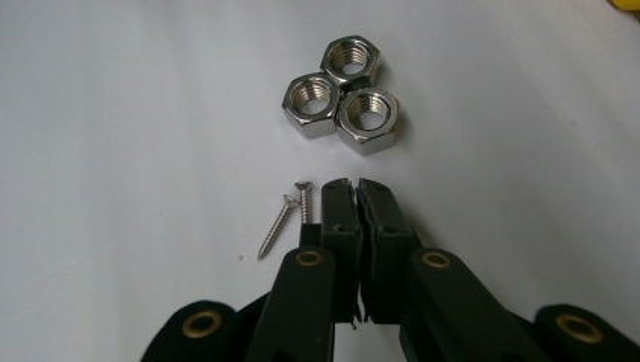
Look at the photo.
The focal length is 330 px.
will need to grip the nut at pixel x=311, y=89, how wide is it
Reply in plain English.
About 0.019 metres.

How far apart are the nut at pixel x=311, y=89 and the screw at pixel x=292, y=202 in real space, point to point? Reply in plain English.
Looks like 0.042 metres.

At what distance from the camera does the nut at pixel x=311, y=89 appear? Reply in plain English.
Roughly 0.122 metres.

